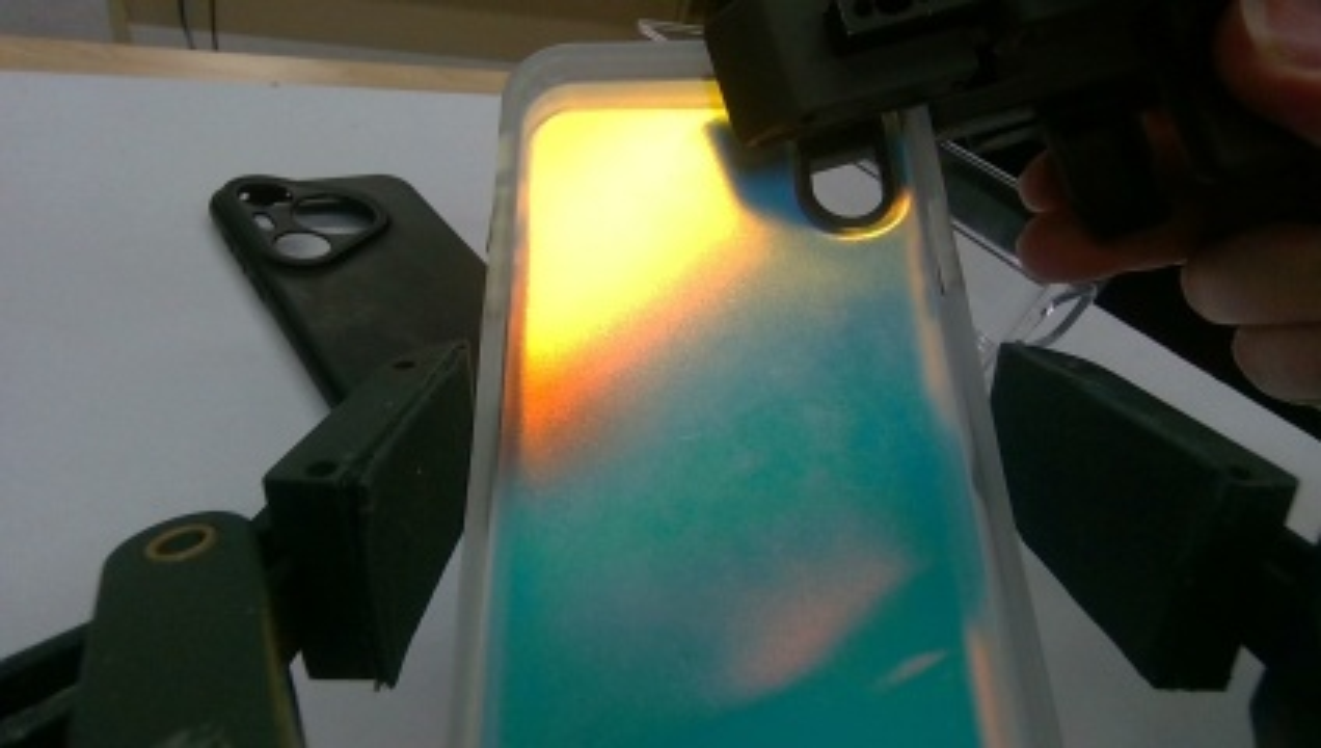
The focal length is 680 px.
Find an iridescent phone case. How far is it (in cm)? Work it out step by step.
Position in the image: (746, 584)
Edge pixels: (478, 395), (982, 395)
Apparent span = 982 - 478 = 504 px
Physical span ≈ 6.7 cm
Distance from the camera = focal length × physical span / apparent span = 680 × 6.7 / 504 = 9.0 cm
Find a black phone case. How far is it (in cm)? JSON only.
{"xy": [366, 272], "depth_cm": 23.7}
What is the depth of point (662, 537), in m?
0.085
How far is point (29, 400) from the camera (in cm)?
17.4
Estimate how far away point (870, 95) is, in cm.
11.0
